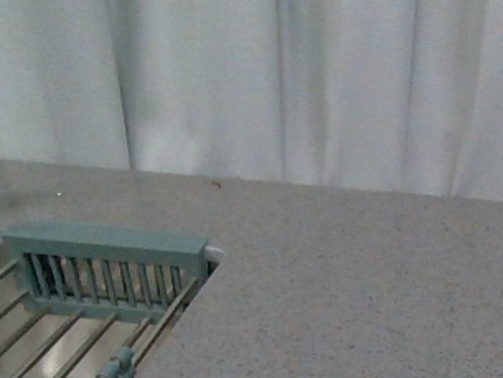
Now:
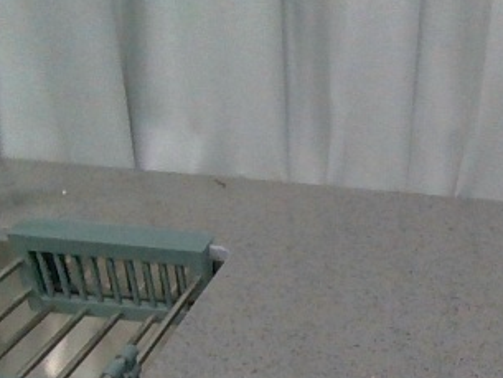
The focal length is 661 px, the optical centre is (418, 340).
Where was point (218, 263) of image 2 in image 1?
[213, 264]
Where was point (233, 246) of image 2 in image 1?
[228, 247]
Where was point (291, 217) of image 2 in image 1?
[286, 218]
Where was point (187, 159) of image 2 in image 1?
[182, 160]
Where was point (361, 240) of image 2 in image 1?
[357, 240]
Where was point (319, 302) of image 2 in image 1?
[314, 304]
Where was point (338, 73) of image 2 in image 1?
[334, 74]
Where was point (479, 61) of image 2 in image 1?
[474, 62]
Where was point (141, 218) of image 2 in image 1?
[136, 220]
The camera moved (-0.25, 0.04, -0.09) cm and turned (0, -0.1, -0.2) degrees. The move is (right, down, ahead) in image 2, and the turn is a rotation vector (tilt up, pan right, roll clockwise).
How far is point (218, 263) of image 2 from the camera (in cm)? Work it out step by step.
Same point in image 1: (213, 264)
Lens distortion: small
Without the rotation = (213, 264) rotated by (0, 0.1, 0.2) degrees = (215, 263)
Parallax in x = 215 - 218 = -3 px, too small to triangulate
Depth by eye ~ 63.0 cm
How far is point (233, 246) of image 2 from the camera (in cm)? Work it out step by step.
Same point in image 1: (228, 247)
Lens distortion: small
Without the rotation = (228, 247) rotated by (0, 0.1, 0.2) degrees = (230, 246)
Parallax in x = 230 - 233 = -3 px, too small to triangulate
Depth by eye ~ 63.3 cm
